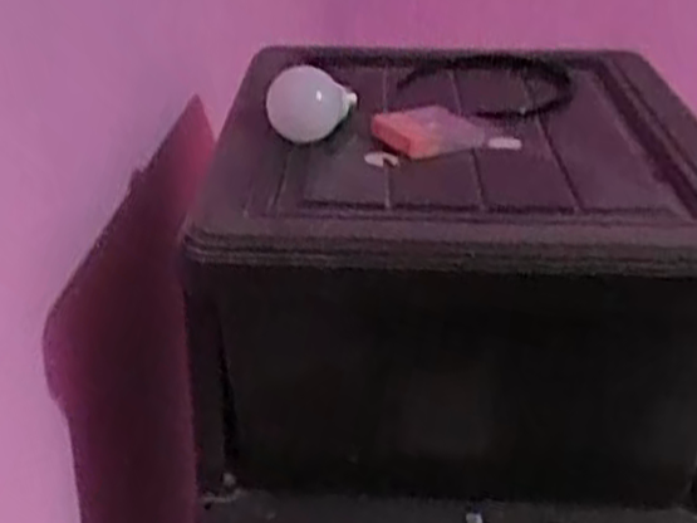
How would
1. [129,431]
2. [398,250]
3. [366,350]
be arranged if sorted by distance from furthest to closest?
[129,431] > [366,350] > [398,250]

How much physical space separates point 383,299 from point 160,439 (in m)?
0.621

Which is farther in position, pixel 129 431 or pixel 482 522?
pixel 129 431

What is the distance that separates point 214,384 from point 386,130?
22.6 centimetres

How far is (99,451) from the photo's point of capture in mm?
1116

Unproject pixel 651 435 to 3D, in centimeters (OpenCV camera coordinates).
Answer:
(20.8, 12.0, 67.5)

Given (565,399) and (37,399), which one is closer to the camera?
(565,399)

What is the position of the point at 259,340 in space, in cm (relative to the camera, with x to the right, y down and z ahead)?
(-5.8, 5.1, 62.8)

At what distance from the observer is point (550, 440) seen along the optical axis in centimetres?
69.2

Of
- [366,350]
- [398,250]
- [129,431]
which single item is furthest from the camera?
[129,431]

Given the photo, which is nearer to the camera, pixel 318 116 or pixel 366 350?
pixel 366 350

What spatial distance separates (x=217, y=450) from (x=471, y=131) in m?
0.299

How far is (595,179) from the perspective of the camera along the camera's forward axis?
2.319 feet

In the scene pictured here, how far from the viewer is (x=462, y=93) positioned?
2.787ft

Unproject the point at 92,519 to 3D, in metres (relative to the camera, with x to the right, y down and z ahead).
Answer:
(-0.315, 0.317, 1.186)

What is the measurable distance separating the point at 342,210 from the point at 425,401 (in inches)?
6.53

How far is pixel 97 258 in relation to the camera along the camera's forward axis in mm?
962

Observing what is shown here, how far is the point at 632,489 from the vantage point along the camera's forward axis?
2.347 ft

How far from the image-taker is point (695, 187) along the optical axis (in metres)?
0.640

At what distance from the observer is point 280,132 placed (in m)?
0.709

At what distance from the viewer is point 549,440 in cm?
69.2

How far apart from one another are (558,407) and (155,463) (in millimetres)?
627

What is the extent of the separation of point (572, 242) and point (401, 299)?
10.5 cm
